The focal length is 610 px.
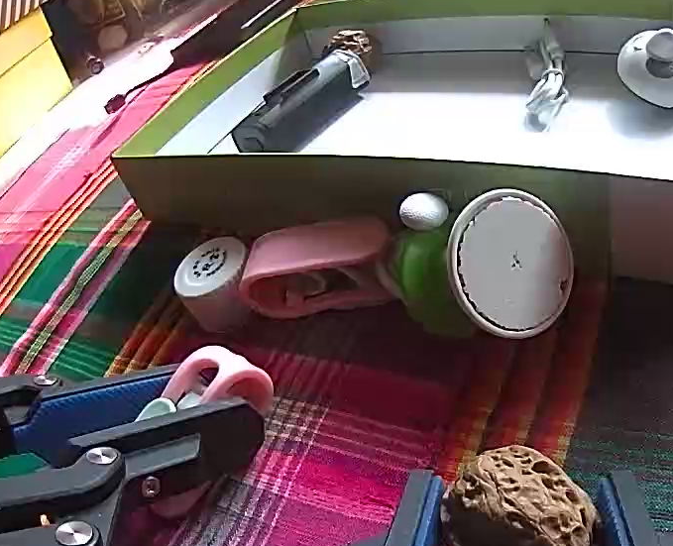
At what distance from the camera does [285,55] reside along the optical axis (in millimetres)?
328

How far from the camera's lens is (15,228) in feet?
1.15

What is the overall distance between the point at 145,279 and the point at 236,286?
0.07m

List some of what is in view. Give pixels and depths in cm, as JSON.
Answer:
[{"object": "brown walnut", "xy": [518, 532], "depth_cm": 9.2}]

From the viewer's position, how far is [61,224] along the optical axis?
0.32 meters

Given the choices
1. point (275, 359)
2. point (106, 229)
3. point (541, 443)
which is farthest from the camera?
point (106, 229)

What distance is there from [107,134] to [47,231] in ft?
0.34

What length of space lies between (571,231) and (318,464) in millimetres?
90

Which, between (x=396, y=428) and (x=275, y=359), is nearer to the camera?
(x=396, y=428)

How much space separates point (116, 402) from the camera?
0.15 m

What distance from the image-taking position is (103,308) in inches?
9.48

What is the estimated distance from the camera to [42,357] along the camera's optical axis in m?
0.23

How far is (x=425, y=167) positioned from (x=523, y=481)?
93 mm

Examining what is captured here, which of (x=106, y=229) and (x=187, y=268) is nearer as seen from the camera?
(x=187, y=268)

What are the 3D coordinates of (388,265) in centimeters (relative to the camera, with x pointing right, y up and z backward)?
(1.4, 0.2, -16.9)

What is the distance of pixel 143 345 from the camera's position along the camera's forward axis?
212mm

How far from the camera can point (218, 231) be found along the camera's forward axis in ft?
0.80

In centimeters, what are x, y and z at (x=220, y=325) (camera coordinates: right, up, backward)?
(-3.8, -1.6, -19.7)
